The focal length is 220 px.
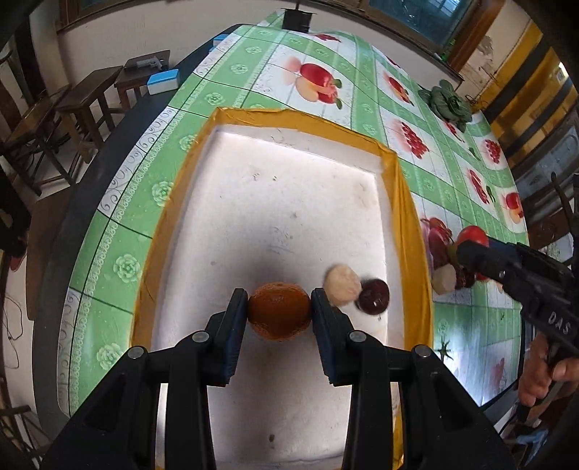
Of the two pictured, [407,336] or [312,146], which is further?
[312,146]

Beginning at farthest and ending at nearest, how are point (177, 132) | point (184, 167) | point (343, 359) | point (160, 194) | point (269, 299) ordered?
point (177, 132) → point (160, 194) → point (184, 167) → point (269, 299) → point (343, 359)

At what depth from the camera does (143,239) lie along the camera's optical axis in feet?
0.471

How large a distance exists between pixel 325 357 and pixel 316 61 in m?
0.370

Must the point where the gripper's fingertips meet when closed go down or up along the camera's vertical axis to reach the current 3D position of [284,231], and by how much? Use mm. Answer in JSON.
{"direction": "up", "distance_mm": 39}

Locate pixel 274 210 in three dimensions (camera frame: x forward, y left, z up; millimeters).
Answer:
(182, 3, 22)

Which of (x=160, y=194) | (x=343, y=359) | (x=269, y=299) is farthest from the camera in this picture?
(x=160, y=194)

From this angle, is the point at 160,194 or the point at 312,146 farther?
the point at 312,146

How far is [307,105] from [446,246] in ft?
0.817

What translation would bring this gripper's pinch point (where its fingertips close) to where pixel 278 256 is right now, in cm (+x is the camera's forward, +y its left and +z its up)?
(3.8, -0.1, 2.0)

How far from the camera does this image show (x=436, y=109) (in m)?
0.398

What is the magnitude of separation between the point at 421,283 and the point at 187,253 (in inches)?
7.02

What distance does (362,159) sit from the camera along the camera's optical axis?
213mm

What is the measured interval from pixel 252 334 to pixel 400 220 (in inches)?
6.21

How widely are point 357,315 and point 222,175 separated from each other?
162mm

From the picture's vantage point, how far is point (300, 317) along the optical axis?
0.108m

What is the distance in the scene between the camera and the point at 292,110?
0.568 feet

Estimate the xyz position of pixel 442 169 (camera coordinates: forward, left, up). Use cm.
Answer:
(29.0, -27.7, 11.4)

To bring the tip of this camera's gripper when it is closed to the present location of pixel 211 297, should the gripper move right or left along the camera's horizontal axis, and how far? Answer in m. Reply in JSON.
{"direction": "left", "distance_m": 0.046}

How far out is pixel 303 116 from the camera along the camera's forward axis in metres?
0.177

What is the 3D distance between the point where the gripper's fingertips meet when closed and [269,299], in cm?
2.3

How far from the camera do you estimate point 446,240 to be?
0.744ft

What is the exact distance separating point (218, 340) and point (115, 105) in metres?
1.614

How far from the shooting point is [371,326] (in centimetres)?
16.3

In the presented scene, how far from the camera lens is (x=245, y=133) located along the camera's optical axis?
199mm

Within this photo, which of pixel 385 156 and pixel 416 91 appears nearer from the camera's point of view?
pixel 385 156

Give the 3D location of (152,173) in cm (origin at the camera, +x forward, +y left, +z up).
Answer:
(16.0, 10.5, 5.3)
